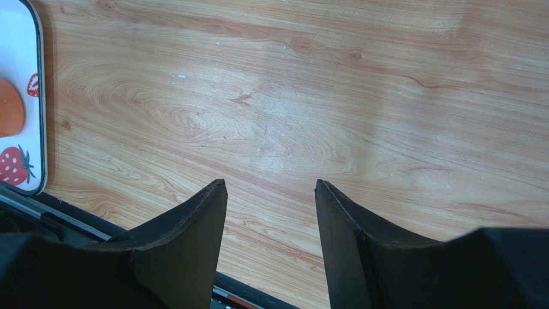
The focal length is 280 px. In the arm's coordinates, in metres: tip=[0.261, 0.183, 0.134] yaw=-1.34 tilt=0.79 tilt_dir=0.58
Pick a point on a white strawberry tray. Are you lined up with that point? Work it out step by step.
White strawberry tray: pixel (23, 171)
Going straight down, the gripper lands at: (313, 153)
Error right in the picture ≈ -0.432 m
Error up in the picture ≈ -0.044 m
Picture right, in the arm's axes = (cos(yaw), sin(yaw)) = (cos(-1.34), sin(-1.34)) = (0.229, -0.973)
Picture up, in the arm's axes = (-sin(yaw), cos(yaw)) = (0.973, 0.229)
Move = error right × picture right + error up × picture up = -0.432 × (0.229, -0.973) + (-0.044) × (0.973, 0.229) = (-0.142, 0.410) m
Goal = tip + move = (0.261, 0.183) + (-0.142, 0.410) = (0.119, 0.593) m
Distance to move = √((-0.142)² + 0.410²) = 0.434 m
Lined up (within 0.02 m)? 0.434 ≥ 0.02, so no
